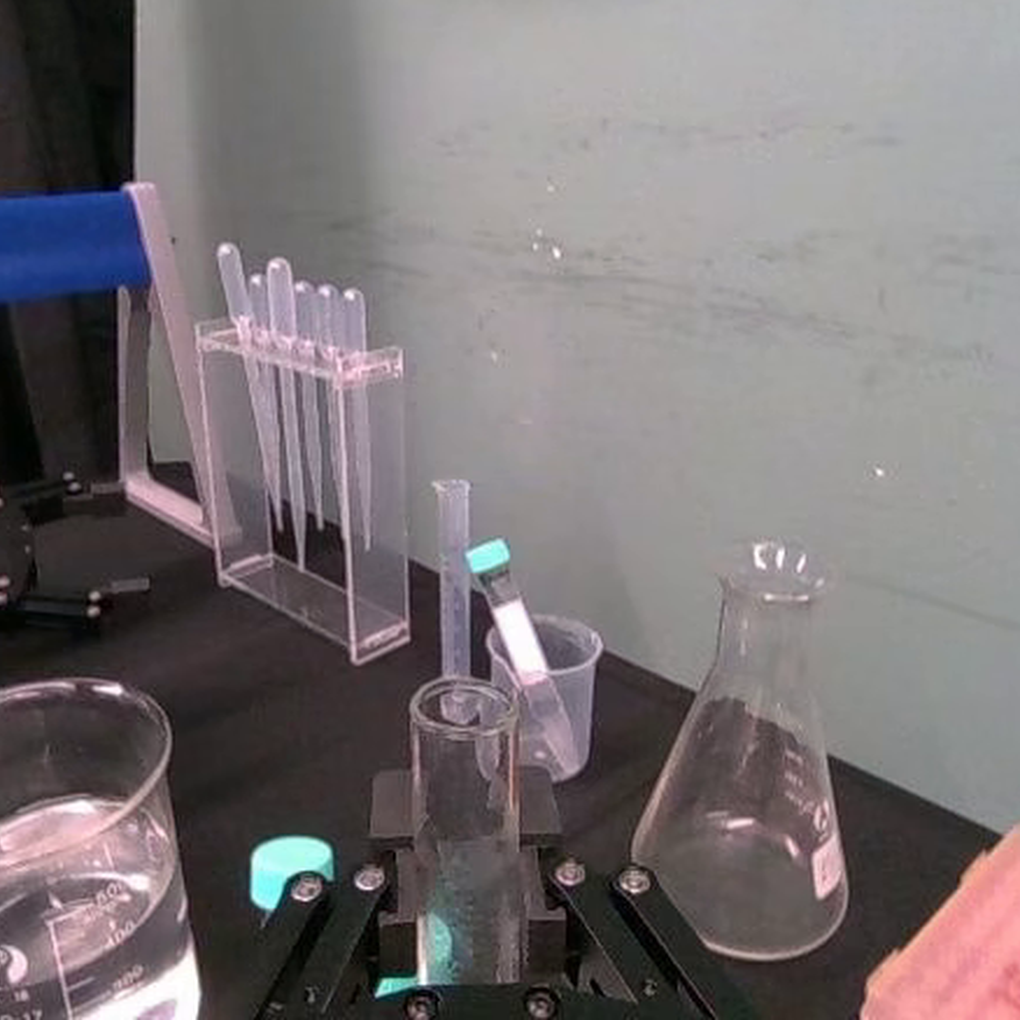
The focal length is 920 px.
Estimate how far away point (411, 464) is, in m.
1.076
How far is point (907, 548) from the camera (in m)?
0.652
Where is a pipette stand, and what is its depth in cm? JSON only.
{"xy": [322, 595], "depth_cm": 62.6}
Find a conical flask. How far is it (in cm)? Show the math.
Location: (737, 832)
Opposite edges: (721, 614), (745, 957)
Span in the image = sqrt((745 - 721)^2 + (957 - 614)^2) = 344 px
Actual span: about 13.2 cm
Distance = focal length * actual span / span in the image = 920 * 13.2 / 344 = 35.3 cm
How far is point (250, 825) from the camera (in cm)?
42.4
